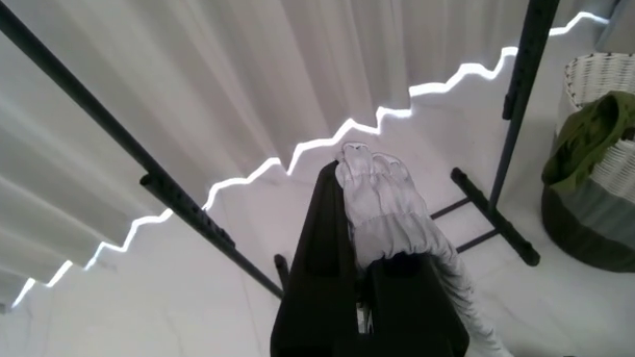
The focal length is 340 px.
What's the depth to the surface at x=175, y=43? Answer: 100.8 cm
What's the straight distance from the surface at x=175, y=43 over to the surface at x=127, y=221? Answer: 83.3 cm
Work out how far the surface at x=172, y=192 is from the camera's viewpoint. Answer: 59.1 cm
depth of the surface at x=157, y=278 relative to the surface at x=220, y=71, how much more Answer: 19.6 cm
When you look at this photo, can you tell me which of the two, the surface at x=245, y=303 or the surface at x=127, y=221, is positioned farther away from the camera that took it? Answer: the surface at x=127, y=221
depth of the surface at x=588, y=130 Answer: 66.2 cm
